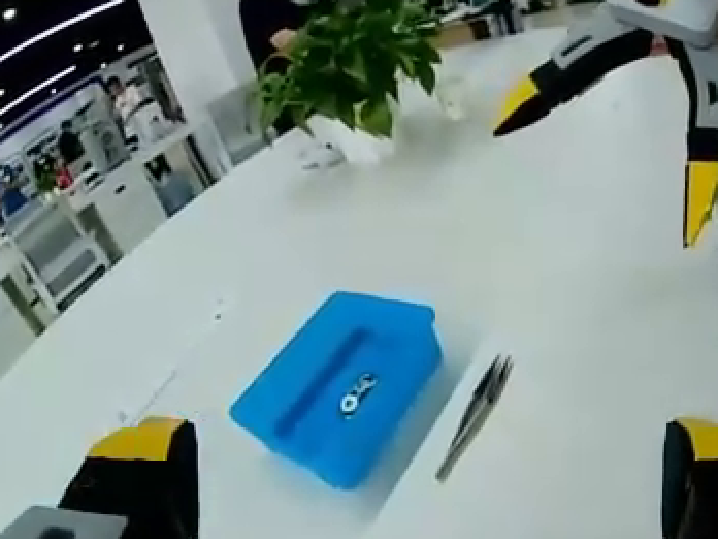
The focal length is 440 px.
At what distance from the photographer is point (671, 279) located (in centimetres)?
32.9

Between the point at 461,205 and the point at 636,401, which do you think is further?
the point at 461,205

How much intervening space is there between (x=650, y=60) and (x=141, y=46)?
5.21 metres

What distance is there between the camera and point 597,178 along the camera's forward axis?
509mm

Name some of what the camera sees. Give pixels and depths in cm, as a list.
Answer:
- container (339, 385): 40.7 cm
- tweezers (475, 411): 32.5 cm

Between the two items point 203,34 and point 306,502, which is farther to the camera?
point 203,34

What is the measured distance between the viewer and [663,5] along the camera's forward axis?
16.7 centimetres

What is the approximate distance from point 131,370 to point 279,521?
1.242 feet

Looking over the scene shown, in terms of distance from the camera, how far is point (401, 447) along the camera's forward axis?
327mm

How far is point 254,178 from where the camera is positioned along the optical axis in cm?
108.8

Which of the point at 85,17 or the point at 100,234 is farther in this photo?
the point at 85,17

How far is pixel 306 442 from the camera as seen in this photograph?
36.3 centimetres

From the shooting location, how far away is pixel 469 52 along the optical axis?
1.52 m

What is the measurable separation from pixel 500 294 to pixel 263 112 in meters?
0.56

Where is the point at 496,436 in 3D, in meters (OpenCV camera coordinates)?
(0.098, 0.128, 0.298)

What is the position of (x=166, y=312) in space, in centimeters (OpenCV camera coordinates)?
(-32.2, 7.6, 67.3)

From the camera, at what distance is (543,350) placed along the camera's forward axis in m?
0.34

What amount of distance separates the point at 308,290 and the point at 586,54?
0.43 m
